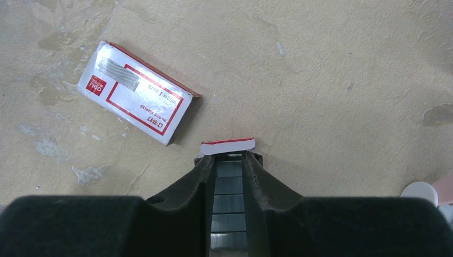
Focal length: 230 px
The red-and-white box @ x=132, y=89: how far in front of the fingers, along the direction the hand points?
~2.9 cm
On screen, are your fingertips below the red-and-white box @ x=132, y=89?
yes
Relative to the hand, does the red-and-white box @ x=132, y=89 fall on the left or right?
left
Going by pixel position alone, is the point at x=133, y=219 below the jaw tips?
yes
